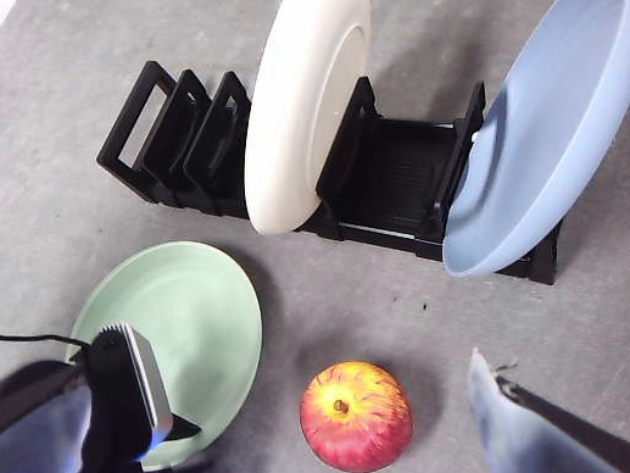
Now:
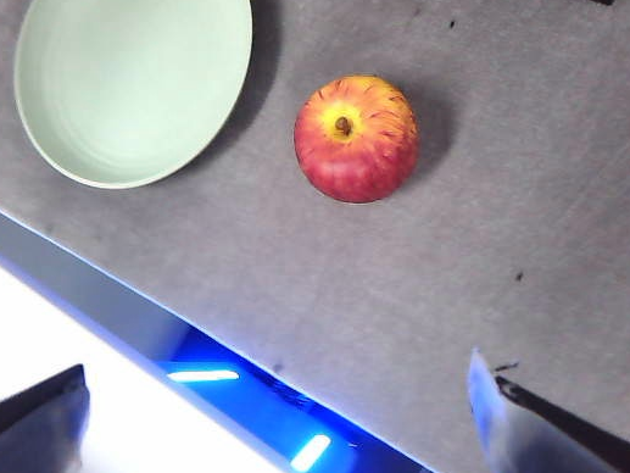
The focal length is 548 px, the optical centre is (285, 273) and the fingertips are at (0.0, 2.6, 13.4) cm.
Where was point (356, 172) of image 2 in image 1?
[356, 449]
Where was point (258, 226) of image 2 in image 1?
out of view
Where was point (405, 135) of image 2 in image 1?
[394, 412]
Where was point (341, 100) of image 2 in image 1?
[336, 385]
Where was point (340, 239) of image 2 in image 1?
out of view
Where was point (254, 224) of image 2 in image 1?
out of view
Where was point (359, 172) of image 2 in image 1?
[359, 448]
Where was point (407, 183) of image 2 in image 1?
[409, 448]
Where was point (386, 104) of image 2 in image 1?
[374, 388]
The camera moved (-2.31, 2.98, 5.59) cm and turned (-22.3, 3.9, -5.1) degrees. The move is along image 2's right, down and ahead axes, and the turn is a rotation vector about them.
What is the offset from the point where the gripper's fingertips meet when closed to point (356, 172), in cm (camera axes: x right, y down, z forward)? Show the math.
Match in image 1: (356, 449)
Lens distortion: small
With the camera's turn undone = (356, 449) rotated by (22.3, -3.9, 5.1) degrees = (310, 233)
Parallax in y = 233 − 172 = 61 px
Pixels from centre = 233 − 273 = -40 px
Depth = (focal length × move down − pixels from centre × move ahead) / parallax = (548 × 2.98 − (-40) × 5.59) / 61 = (1633.04 − (-223.6)) / 61 = 1856.64 / 61 = 30.4 cm
Right of the camera = (x − centre x) × depth / focal length = (356 − 285) × 30.4 / 548 = 3.9 cm
Down from the camera = (y − centre y) × depth / focal length = (172 − 273) × 30.4 / 548 = -5.6 cm
From the fingertips = (right, down, depth) − fingertips = (3.9, -5.6, 30.4) − (0.0, 2.6, 13.4) = (3.9, -8.2, 17.0) cm
Between the fingers? no
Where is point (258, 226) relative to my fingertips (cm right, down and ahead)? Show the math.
Match in image 1: out of view, so can't triangulate
Depth by eye ≈ 38.6 cm
Right of the camera = (x − centre x) × depth / focal length = (258 − 285) × 38.6 / 548 = -1.9 cm
Down from the camera = (y − centre y) × depth / focal length = (226 − 273) × 38.6 / 548 = -3.3 cm
From the fingertips = (right, down, depth) − fingertips = (-1.9, -3.3, 38.6) − (0.0, 2.6, 13.4) = (-1.9, -5.9, 25.2) cm
Between the fingers? no
